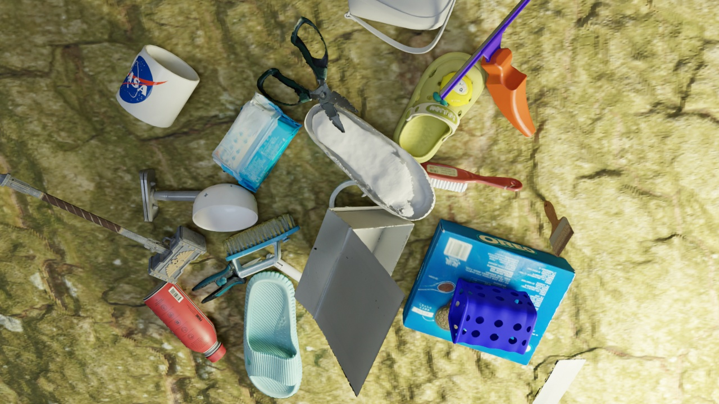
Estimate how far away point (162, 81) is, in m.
0.759
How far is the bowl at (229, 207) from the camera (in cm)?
85.8
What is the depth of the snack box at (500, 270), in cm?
89.0
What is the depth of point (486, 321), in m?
0.782
